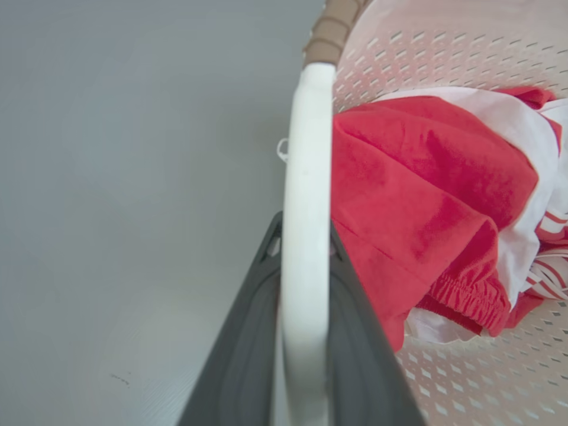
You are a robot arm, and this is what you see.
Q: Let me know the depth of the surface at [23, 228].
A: 8 inches.
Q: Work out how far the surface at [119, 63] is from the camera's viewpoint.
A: 8 inches.
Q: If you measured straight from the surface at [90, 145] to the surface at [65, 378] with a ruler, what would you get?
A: 7 inches.
